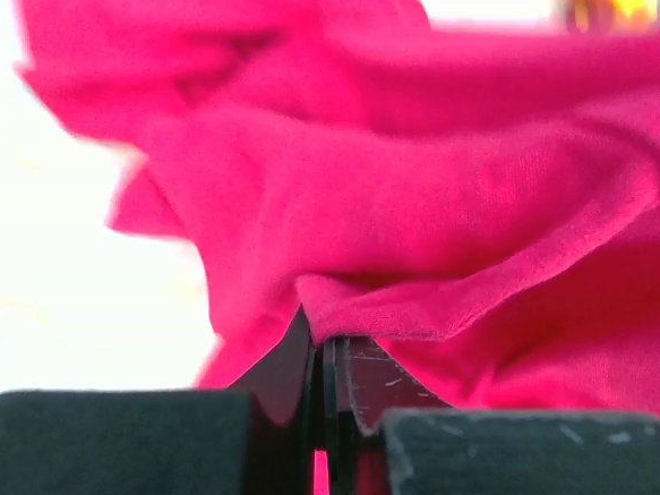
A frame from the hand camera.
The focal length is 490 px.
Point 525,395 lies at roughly 17cm from the camera.
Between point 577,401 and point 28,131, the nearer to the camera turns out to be point 577,401.
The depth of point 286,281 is 18cm.
